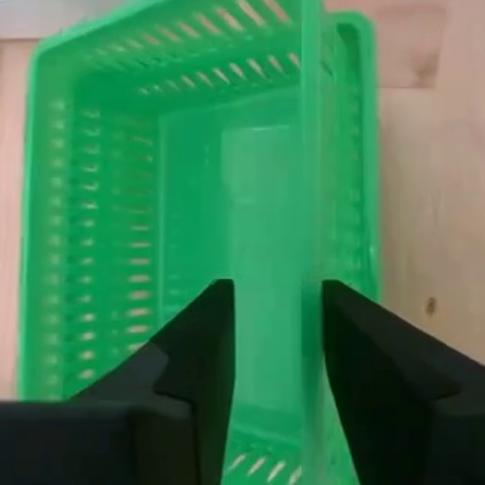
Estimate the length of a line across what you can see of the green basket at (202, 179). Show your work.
Real span: about 11.7 cm
Edges: (24, 213), (376, 220)
Apparent span = sqrt((376 - 24)^2 + (220 - 213)^2) = 352 px
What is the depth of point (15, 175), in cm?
26.7
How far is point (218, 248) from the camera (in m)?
0.195
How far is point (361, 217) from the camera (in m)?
0.139
